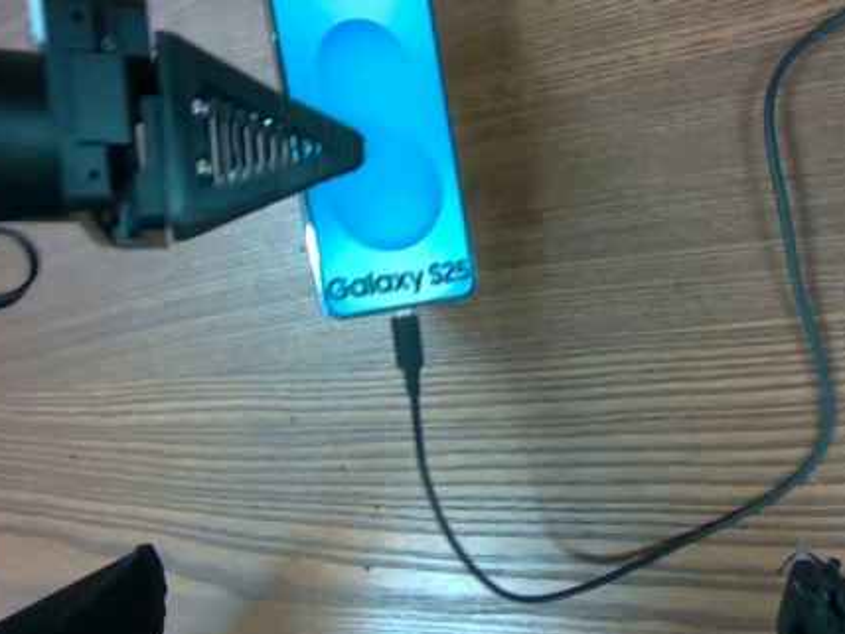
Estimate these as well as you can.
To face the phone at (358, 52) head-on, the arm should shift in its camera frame up.
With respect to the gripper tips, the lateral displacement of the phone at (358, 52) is 1.9 inches left.
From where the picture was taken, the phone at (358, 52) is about 10.4 inches away.
